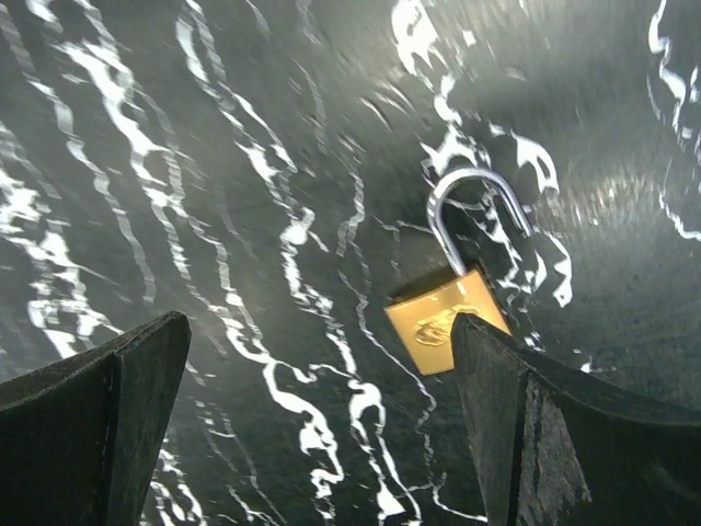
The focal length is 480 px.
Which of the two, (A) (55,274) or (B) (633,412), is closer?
(B) (633,412)

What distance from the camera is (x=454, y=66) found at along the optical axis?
0.198 metres

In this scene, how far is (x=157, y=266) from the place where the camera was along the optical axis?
0.272 metres

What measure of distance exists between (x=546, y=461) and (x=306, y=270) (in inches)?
6.95

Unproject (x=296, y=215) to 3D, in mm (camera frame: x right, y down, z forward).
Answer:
(-27, -24, 239)

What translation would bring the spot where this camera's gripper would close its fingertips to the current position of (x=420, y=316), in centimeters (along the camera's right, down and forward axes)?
(4.3, 0.6, 7.4)

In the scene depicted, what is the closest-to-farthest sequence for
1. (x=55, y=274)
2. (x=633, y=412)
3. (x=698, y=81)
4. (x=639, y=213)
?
(x=633, y=412), (x=698, y=81), (x=639, y=213), (x=55, y=274)

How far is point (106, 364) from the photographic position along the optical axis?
9.9 cm

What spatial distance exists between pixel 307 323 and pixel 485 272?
98 millimetres

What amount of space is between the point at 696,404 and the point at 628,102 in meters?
0.142

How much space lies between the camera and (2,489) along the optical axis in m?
0.067

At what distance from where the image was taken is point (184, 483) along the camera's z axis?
329mm

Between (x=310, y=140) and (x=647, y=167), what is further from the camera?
(x=310, y=140)

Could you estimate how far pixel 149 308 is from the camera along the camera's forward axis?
284 millimetres

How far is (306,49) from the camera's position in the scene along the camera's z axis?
0.211m

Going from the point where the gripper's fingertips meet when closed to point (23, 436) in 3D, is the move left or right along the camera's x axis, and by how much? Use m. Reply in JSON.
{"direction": "left", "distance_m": 0.040}

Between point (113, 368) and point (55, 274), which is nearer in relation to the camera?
point (113, 368)

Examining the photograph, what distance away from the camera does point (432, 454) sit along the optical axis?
0.266 meters

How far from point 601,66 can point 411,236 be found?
10.3 cm

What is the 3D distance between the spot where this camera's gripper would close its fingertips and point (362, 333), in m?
0.106

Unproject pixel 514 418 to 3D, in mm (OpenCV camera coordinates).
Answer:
(34, 32, 98)

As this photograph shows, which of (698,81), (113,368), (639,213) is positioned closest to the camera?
(113,368)

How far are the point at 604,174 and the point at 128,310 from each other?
0.267m

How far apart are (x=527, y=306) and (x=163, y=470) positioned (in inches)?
10.69

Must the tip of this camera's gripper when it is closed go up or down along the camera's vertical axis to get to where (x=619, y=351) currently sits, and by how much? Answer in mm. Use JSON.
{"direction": "down", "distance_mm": 22}

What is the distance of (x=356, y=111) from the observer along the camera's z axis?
215mm

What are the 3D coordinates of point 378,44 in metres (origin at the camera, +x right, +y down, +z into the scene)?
(0.012, -0.093, 0.203)
